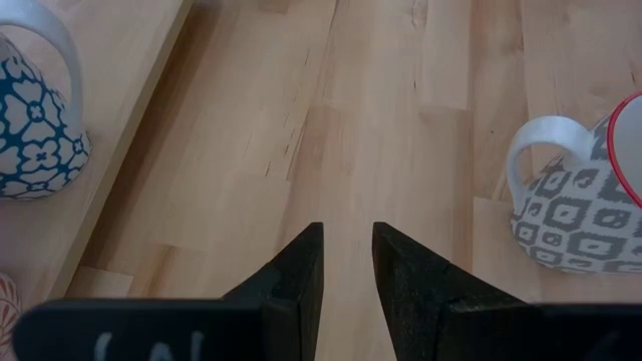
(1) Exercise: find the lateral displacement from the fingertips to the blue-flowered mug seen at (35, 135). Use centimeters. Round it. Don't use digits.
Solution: sixteen centimetres left
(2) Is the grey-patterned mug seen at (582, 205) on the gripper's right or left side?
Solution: right
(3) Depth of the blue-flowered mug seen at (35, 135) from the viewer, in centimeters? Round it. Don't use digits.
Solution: seventeen centimetres
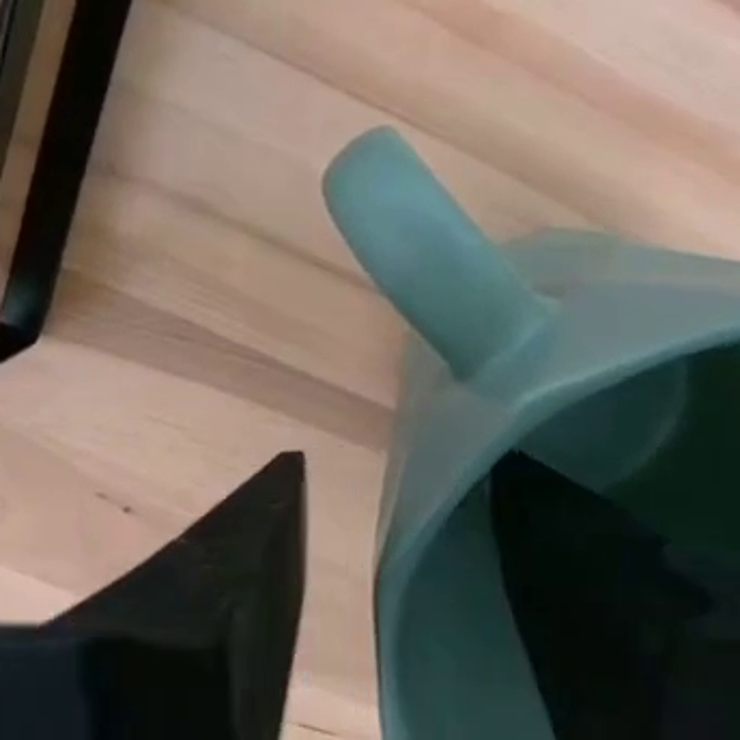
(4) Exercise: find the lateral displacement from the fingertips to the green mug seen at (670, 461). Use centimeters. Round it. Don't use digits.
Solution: seven centimetres right
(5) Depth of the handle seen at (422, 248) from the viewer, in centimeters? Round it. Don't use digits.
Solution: eight centimetres
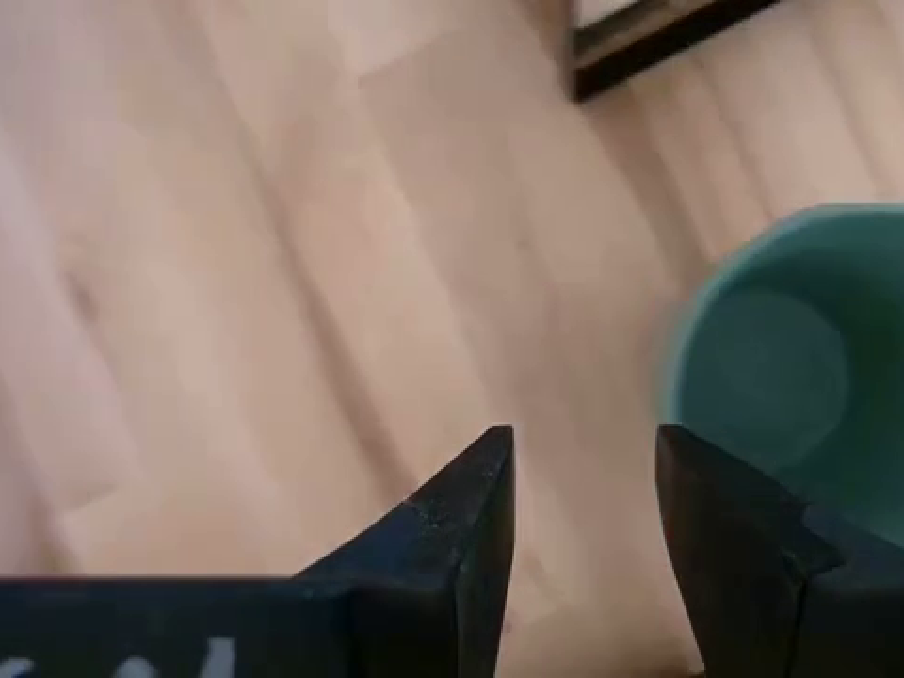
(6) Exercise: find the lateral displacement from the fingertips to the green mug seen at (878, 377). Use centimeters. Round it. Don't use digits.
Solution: ten centimetres right
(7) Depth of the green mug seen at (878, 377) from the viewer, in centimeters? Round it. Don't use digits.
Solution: nineteen centimetres
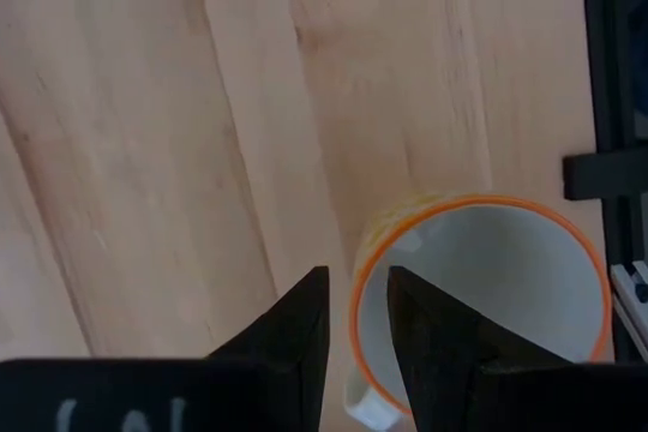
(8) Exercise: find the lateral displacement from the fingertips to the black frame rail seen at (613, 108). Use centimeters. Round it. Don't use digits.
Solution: fifteen centimetres right
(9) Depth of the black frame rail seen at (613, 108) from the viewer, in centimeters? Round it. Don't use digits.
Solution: twenty-one centimetres
